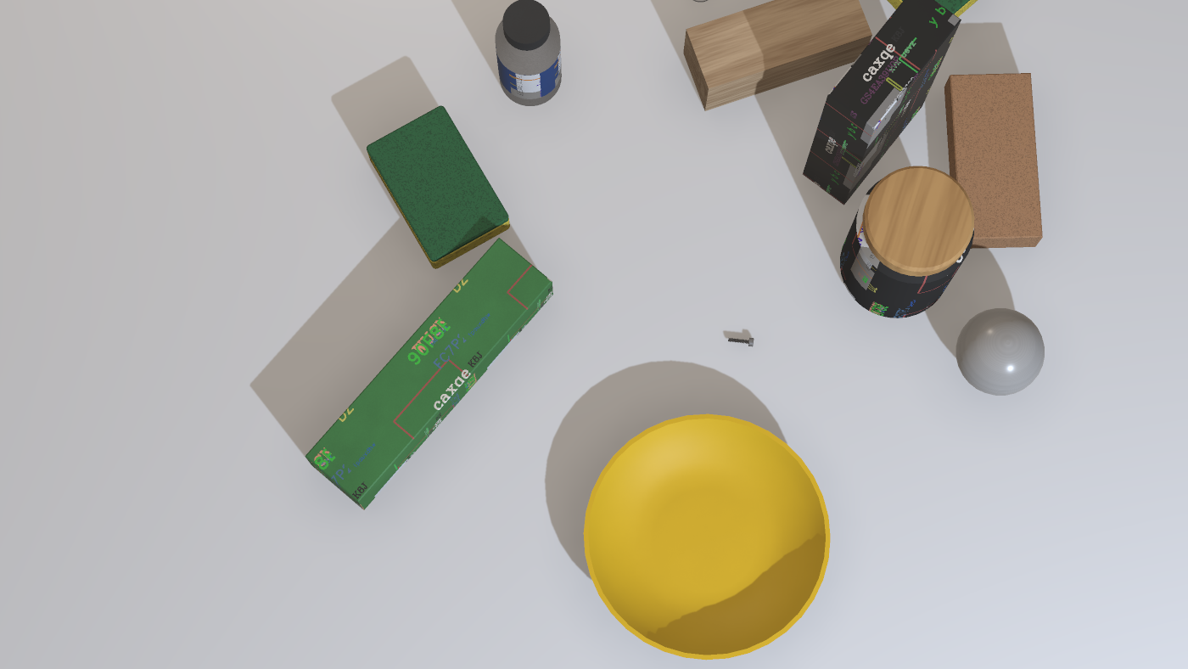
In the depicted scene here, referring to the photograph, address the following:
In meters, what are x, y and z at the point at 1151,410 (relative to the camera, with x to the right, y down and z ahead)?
(0.366, 0.050, 1.475)

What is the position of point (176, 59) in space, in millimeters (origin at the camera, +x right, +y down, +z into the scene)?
(-284, -187, 1527)

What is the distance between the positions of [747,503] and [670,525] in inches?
2.03

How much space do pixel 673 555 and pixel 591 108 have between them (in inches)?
12.14

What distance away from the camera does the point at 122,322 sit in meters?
1.49

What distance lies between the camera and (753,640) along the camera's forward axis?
1.42 metres

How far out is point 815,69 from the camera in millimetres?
1513

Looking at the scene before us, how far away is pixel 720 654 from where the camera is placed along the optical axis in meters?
1.41

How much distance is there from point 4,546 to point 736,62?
1.874ft

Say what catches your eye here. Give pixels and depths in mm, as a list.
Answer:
- box (430,373): 1441 mm
- bottle (529,53): 1436 mm

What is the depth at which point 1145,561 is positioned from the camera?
145.4cm

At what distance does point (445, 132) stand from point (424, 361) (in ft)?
0.52

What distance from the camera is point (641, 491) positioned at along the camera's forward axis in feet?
4.78

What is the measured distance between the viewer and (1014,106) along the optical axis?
1493 millimetres

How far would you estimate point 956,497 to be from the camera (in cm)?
146.3
